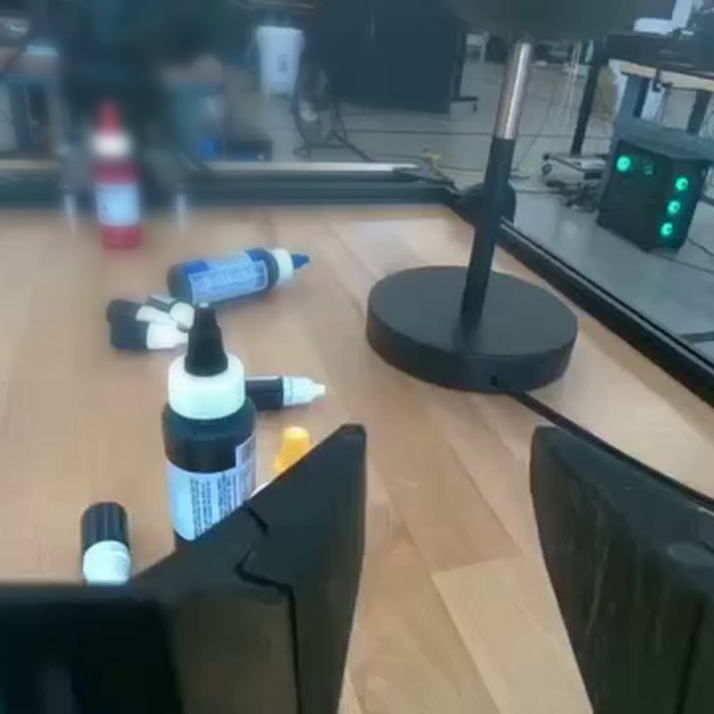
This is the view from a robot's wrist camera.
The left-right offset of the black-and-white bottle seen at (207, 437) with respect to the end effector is 2.9 inches left.
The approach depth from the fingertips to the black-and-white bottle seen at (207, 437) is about 4.3 inches.
